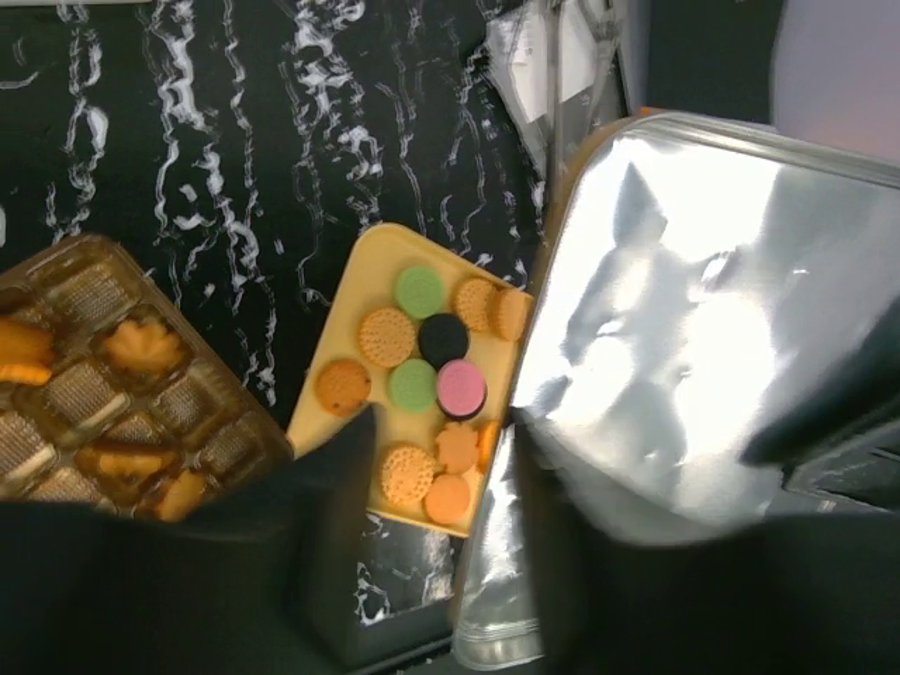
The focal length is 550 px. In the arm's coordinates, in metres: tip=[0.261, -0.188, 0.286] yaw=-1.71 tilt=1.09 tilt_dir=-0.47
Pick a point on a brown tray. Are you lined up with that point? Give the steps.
Brown tray: at (79, 287)
Where the gripper would land if it went straight down: (253, 410)
Gap right in the image ≈ -0.097 m
Gap up in the image ≈ 0.071 m
Image right, in the arm's axes = (cos(yaw), sin(yaw)) = (cos(-1.71), sin(-1.71)) = (-0.139, -0.990)
Image up, in the arm's axes = (-sin(yaw), cos(yaw)) = (0.990, -0.139)
Move = gap right × image right + gap up × image up = -0.097 × (-0.139, -0.990) + 0.071 × (0.990, -0.139) = (0.084, 0.086) m
Target = tip + move = (0.261, -0.188) + (0.084, 0.086) = (0.345, -0.102) m
Distance to move = √(0.084² + 0.086²) = 0.120 m
Lined up (within 0.02 m)? 0.120 ≥ 0.02, so no
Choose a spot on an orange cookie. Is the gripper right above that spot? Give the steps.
Orange cookie: at (386, 329)
Where the gripper would land if it went straight down: (253, 410)
Gap right in the image ≈ 0.106 m
Gap up in the image ≈ 0.064 m
Image right, in the arm's axes = (cos(yaw), sin(yaw)) = (cos(-1.71), sin(-1.71)) = (-0.139, -0.990)
Image up, in the arm's axes = (-sin(yaw), cos(yaw)) = (0.990, -0.139)
Move = gap right × image right + gap up × image up = 0.106 × (-0.139, -0.990) + 0.064 × (0.990, -0.139) = (0.049, -0.114) m
Target = tip + move = (0.261, -0.188) + (0.049, -0.114) = (0.310, -0.302) m
Distance to move = √(0.049² + (-0.114)²) = 0.124 m
Lined up (within 0.02 m)? 0.124 ≥ 0.02, so no
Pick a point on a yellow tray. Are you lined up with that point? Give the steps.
Yellow tray: at (388, 246)
Where the gripper would land if it went straight down: (253, 410)
Gap right in the image ≈ 0.109 m
Gap up in the image ≈ 0.134 m
Image right, in the arm's axes = (cos(yaw), sin(yaw)) = (cos(-1.71), sin(-1.71)) = (-0.139, -0.990)
Image up, in the arm's axes = (-sin(yaw), cos(yaw)) = (0.990, -0.139)
Move = gap right × image right + gap up × image up = 0.109 × (-0.139, -0.990) + 0.134 × (0.990, -0.139) = (0.118, -0.127) m
Target = tip + move = (0.261, -0.188) + (0.118, -0.127) = (0.379, -0.315) m
Distance to move = √(0.118² + (-0.127)²) = 0.173 m
Lined up (within 0.02 m)? 0.173 ≥ 0.02, so no
